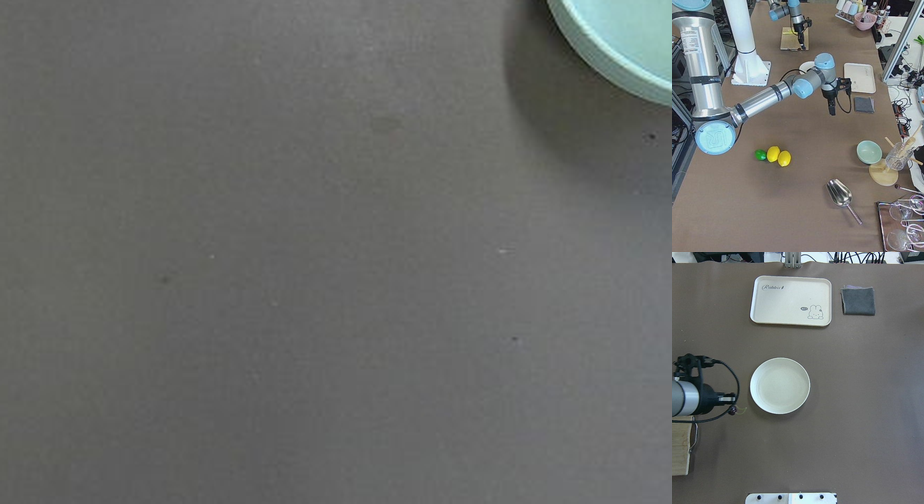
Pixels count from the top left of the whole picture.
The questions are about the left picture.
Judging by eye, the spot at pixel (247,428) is 36.6 cm from the camera.
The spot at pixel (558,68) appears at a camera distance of 39.5 cm.
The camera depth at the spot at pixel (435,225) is 38.2 cm.
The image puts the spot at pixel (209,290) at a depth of 37.4 cm.
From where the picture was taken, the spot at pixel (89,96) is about 38.6 cm away.
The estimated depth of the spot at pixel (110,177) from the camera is 38.1 cm.
